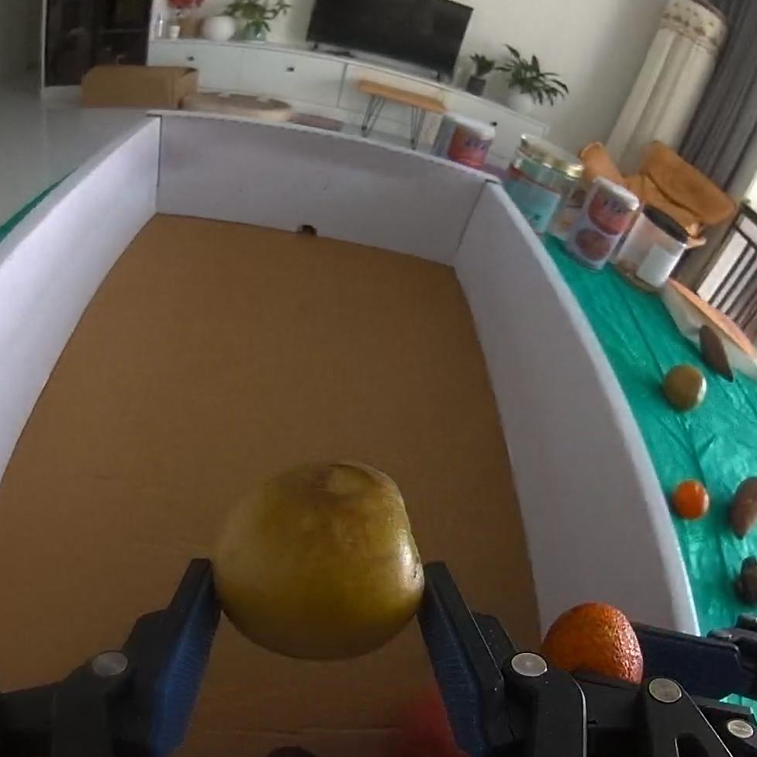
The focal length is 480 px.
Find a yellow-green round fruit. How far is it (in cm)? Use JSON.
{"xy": [319, 560], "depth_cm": 9.2}
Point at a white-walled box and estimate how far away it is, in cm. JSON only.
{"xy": [547, 339], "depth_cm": 25.1}
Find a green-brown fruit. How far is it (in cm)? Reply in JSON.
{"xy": [685, 387], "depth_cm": 36.7}
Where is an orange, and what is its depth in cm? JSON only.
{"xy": [594, 641], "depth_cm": 9.4}
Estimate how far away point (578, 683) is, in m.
0.073
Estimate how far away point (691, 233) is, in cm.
140.6
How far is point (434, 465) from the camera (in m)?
0.270
